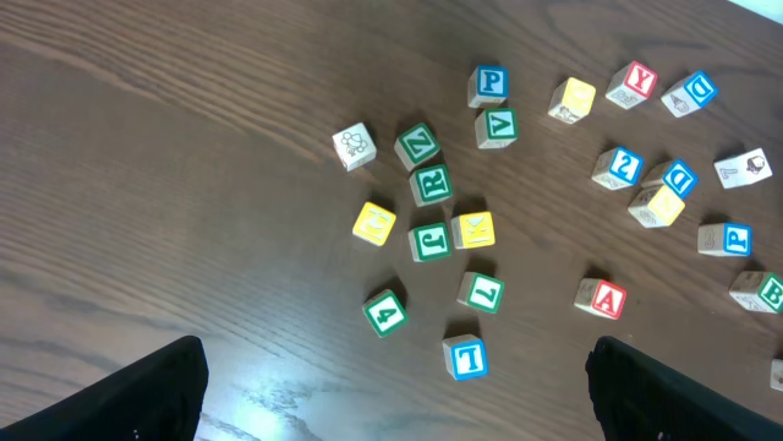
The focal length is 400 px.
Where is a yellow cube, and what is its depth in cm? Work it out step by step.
Pixel: (376, 219)
Edge pixels: (366, 240), (382, 208)
Apparent span = √((382 − 366)² + (240 − 208)²) = 36 px
True span ≈ 3.1 cm
Distance = focal length × true span / apparent span = 400 × 3.1 / 36 = 34.4 cm
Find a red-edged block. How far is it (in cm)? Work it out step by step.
Pixel: (600, 300)
Edge pixels: (595, 314), (606, 280)
Apparent span = √((606 − 595)² + (314 − 280)²) = 36 px
True span ≈ 3.3 cm
Distance = focal length × true span / apparent span = 400 × 3.3 / 36 = 36.7 cm
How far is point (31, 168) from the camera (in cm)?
35.0
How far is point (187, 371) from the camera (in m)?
0.09
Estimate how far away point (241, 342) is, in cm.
35.6
